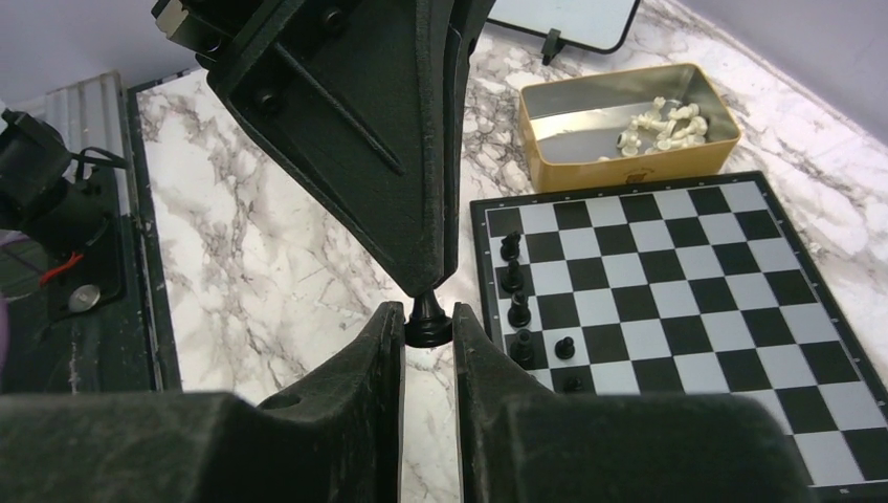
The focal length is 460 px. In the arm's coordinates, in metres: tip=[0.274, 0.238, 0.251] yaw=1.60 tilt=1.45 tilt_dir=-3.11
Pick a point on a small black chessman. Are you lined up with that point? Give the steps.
Small black chessman: at (425, 315)
Where the gripper would land, going straight down: (430, 312)
Error right in the picture: about -0.001 m
Error up in the picture: about -0.004 m
Picture right, in the arm's axes = (cos(yaw), sin(yaw)) = (cos(1.60), sin(1.60)) = (-0.029, 1.000)
Picture up, in the arm's axes = (-sin(yaw), cos(yaw)) = (-1.000, -0.029)
Move = error right * picture right + error up * picture up = -0.001 * (-0.029, 1.000) + (-0.004) * (-1.000, -0.029) = (0.004, -0.001) m
Target = tip + move = (0.274, 0.238) + (0.004, -0.001) = (0.278, 0.237) m
Length of the move = sqrt(0.004^2 + (-0.001)^2) = 0.004 m
Lined up (within 0.02 m)? 0.004 < 0.02, so yes
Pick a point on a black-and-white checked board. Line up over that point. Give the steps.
Black-and-white checked board: at (680, 304)
Where the gripper would land, going straight down: (430, 312)
Error right in the picture: about 0.185 m
Error up in the picture: about 0.102 m
Picture right, in the arm's axes = (cos(yaw), sin(yaw)) = (cos(1.60), sin(1.60)) = (-0.029, 1.000)
Picture up, in the arm's axes = (-sin(yaw), cos(yaw)) = (-1.000, -0.029)
Move = error right * picture right + error up * picture up = 0.185 * (-0.029, 1.000) + 0.102 * (-1.000, -0.029) = (-0.107, 0.182) m
Target = tip + move = (0.274, 0.238) + (-0.107, 0.182) = (0.167, 0.420) m
Length of the move = sqrt((-0.107)^2 + 0.182^2) = 0.211 m
Lined up already (within 0.02 m)? 0.211 >= 0.02, so no
